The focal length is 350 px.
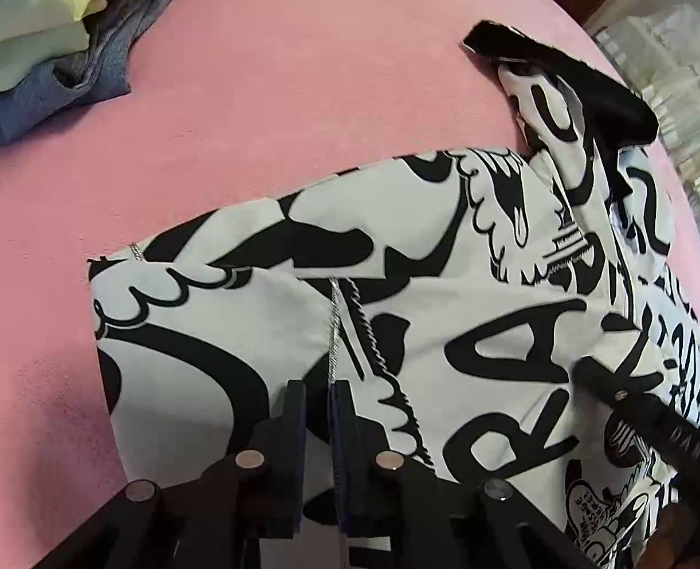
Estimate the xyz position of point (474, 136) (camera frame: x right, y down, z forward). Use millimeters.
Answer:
(93, -109, 235)

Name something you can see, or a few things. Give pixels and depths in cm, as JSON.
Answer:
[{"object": "pink bed", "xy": [26, 270], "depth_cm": 12.0}]

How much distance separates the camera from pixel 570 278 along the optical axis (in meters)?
0.209

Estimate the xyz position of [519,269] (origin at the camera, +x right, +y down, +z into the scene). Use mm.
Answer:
(100, -10, 193)

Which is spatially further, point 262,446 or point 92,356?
point 92,356

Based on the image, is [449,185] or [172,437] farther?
[449,185]

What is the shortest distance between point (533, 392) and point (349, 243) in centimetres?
13.9

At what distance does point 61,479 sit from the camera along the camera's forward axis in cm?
10.1

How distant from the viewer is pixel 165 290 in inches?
5.30

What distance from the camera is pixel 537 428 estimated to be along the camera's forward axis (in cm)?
17.8

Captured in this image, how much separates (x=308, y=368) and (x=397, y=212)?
8.6 centimetres

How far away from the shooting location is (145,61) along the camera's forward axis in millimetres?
170

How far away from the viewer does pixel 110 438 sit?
0.376ft

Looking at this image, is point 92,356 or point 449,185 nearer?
point 92,356

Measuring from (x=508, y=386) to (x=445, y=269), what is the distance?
0.076 meters

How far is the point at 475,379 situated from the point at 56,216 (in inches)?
9.15

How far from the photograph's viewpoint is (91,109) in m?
0.153

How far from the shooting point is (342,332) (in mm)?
150
